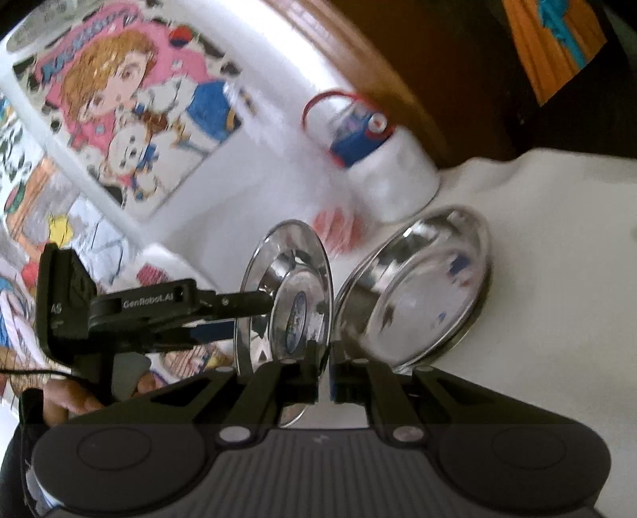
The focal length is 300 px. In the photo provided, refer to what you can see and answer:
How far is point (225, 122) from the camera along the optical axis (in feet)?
1.164

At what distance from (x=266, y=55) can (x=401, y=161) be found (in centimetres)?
28.2

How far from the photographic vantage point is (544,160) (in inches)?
9.18

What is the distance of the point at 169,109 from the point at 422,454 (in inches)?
17.26

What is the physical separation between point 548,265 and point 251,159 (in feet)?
1.222

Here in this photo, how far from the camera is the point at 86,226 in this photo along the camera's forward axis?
28.3 cm

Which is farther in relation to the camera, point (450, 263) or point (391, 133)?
point (391, 133)

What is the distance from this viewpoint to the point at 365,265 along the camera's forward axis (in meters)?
0.310

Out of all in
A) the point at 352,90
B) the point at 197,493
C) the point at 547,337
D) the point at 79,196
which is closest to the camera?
the point at 197,493

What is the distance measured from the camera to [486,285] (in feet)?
0.594

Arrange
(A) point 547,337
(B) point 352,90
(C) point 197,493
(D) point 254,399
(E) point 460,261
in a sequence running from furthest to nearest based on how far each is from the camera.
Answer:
(B) point 352,90 > (E) point 460,261 > (A) point 547,337 > (D) point 254,399 > (C) point 197,493

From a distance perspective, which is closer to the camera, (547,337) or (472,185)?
(547,337)

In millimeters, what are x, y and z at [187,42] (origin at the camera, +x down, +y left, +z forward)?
(-353, 203, 301)

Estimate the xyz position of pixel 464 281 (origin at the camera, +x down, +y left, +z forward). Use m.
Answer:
(0.003, -0.112, 0.215)

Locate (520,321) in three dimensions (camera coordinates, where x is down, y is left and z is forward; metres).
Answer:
(0.032, -0.140, 0.174)

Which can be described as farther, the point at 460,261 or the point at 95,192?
the point at 95,192

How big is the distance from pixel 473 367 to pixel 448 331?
0.034m

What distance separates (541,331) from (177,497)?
209 millimetres

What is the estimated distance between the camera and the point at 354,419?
224mm

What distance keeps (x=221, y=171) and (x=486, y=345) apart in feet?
1.196

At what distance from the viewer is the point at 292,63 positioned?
0.378 meters

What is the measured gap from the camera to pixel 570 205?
0.610ft

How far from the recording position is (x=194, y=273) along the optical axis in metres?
0.363
